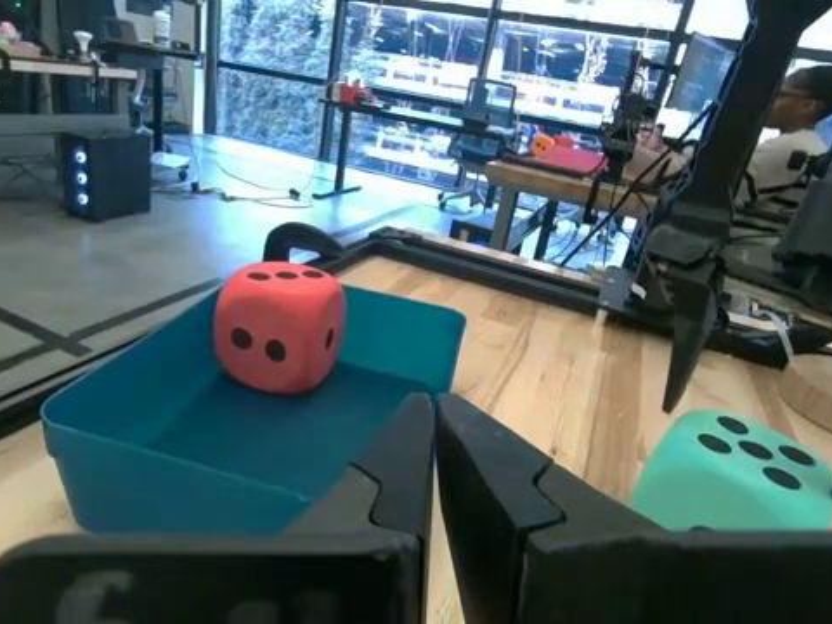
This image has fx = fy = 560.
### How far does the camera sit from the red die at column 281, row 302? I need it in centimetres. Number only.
39.2

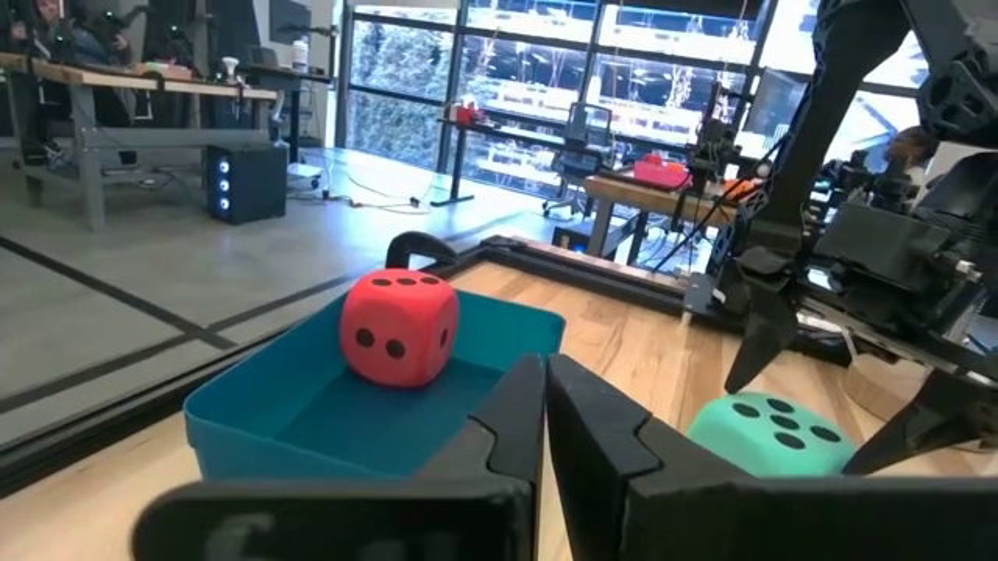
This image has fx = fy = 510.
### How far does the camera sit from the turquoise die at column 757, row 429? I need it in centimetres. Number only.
30.9

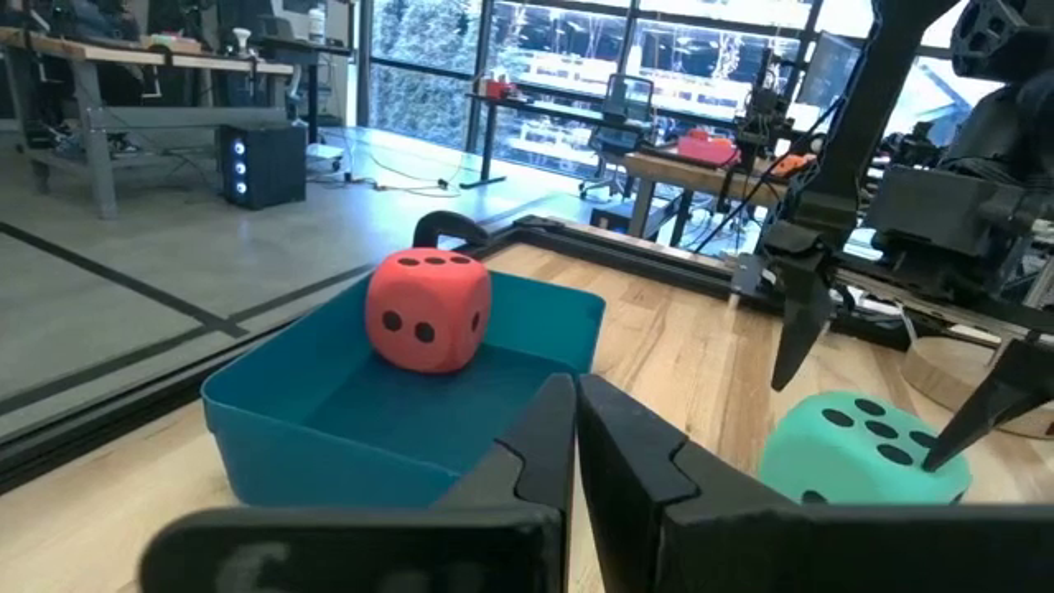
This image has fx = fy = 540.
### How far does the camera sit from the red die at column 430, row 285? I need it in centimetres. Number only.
39.3

